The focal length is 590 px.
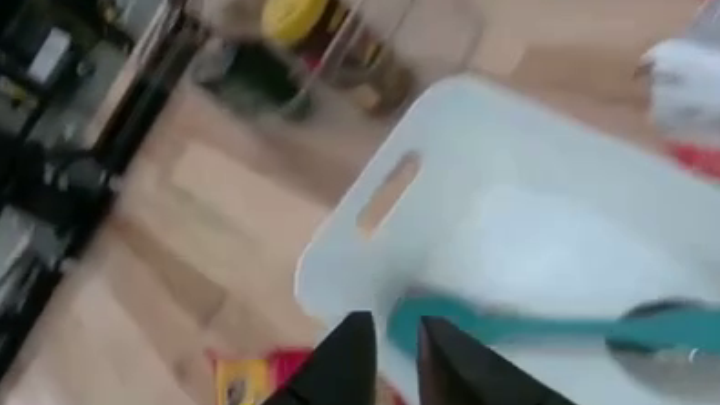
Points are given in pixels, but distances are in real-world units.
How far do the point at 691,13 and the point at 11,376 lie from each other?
716 mm

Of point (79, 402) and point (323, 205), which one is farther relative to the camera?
point (79, 402)

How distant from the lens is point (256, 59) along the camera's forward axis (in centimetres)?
45.5

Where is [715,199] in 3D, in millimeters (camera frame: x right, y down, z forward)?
(128, -1, 215)

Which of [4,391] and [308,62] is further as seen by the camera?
[4,391]

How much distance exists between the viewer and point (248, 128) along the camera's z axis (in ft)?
1.82

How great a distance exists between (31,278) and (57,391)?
15.5 centimetres

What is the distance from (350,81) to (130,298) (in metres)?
0.31

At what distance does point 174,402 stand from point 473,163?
0.985 feet

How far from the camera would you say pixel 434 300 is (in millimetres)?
330

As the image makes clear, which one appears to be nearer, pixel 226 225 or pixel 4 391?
pixel 226 225

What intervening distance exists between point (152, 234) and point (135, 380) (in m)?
0.15

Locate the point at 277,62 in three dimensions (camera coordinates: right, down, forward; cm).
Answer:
(-6.4, -10.8, 46.8)

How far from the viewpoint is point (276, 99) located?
1.564ft

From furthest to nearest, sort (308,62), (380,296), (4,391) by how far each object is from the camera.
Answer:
(4,391), (308,62), (380,296)

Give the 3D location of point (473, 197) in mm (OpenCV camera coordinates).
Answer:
(63, -2, 336)

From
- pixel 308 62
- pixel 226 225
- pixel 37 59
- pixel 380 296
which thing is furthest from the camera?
pixel 37 59

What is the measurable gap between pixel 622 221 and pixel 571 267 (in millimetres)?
33

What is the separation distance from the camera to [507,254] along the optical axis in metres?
0.33

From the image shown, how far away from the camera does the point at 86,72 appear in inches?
142.68

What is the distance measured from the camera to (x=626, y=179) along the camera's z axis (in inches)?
11.75

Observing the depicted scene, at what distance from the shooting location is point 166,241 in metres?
0.56

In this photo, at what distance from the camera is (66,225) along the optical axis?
2.158 feet
